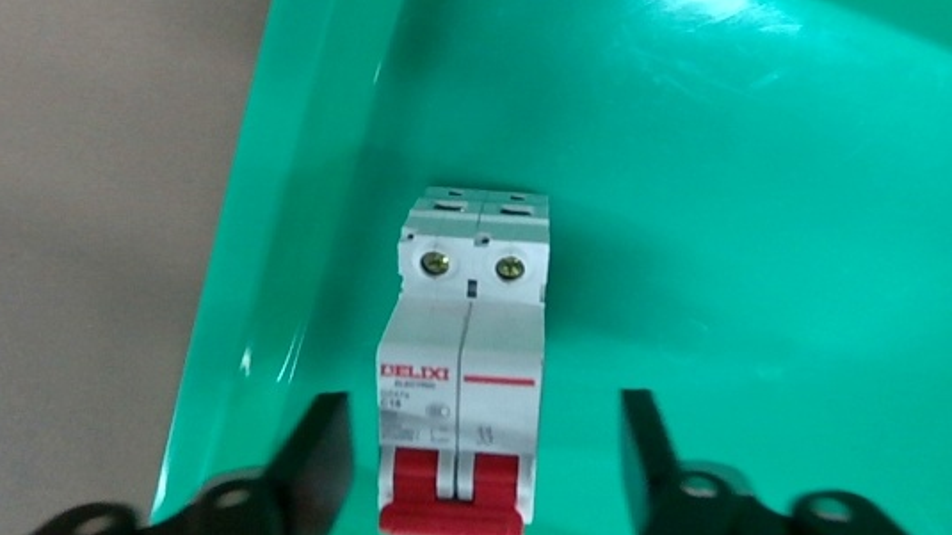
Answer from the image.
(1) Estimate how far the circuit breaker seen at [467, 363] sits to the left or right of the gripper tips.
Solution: left by 0.2 centimetres
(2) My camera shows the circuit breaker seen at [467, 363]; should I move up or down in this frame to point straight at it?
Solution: up
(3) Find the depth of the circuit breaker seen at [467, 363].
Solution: 14.2 centimetres
